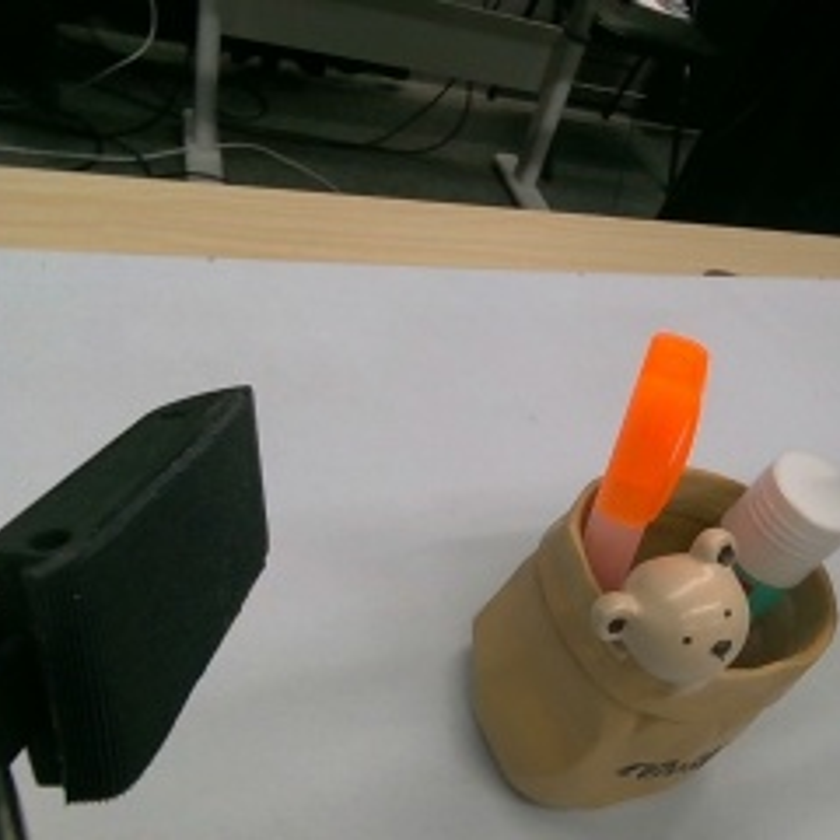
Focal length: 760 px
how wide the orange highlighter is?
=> 15mm.
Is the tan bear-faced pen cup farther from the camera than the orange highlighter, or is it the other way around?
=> The tan bear-faced pen cup.
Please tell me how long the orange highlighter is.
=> 63mm.
